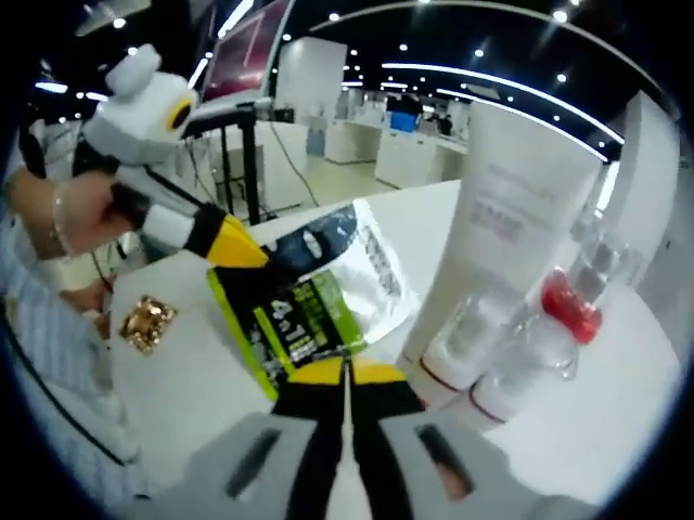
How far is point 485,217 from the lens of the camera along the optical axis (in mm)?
78

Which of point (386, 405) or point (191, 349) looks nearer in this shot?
point (386, 405)

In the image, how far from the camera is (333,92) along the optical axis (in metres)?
3.107

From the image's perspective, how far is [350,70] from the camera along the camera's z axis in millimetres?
3497

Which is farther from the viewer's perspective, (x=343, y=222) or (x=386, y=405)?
(x=343, y=222)

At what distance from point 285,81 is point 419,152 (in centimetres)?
266.0

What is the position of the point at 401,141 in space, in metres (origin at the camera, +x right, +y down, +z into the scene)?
(0.591, -1.299, 2.224)

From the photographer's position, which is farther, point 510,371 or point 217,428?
point 217,428

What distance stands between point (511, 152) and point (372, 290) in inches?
5.67

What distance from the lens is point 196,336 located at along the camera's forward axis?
167 mm

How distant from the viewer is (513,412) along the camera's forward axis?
2.43 inches

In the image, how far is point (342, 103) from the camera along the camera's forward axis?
2985 millimetres

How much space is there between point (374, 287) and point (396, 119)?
272.0 cm

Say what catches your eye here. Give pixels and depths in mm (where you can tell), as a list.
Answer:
- white tube [499, 228]: 75 mm
- clear spray bottle [543, 336]

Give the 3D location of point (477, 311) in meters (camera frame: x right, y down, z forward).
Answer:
(0.047, 0.019, 0.073)

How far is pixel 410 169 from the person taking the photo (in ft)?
7.545

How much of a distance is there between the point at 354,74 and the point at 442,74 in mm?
1946

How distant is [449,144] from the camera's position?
2047 millimetres
